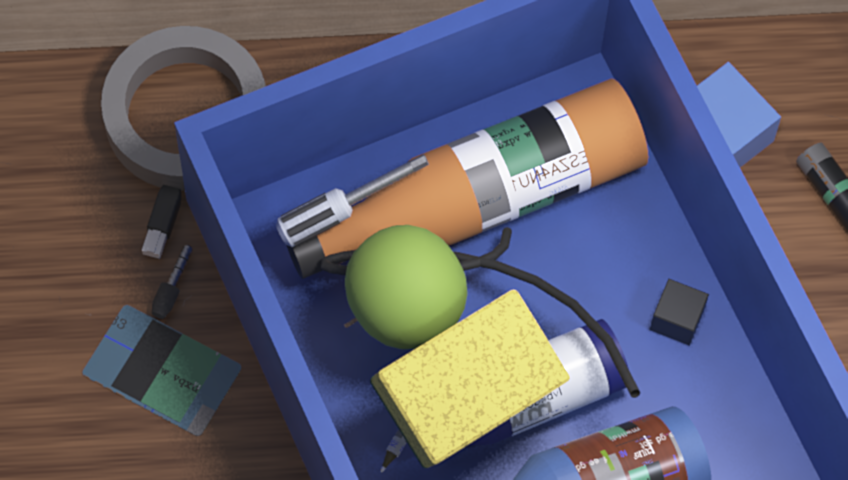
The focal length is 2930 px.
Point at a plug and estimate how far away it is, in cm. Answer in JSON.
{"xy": [170, 288], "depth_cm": 184.1}
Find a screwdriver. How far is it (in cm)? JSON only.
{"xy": [336, 206], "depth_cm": 179.7}
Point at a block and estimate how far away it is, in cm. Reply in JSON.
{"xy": [679, 312], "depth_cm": 182.1}
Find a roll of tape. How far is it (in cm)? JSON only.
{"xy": [151, 61], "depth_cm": 189.5}
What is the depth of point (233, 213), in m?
1.745
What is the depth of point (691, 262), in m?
1.863
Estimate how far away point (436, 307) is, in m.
1.735
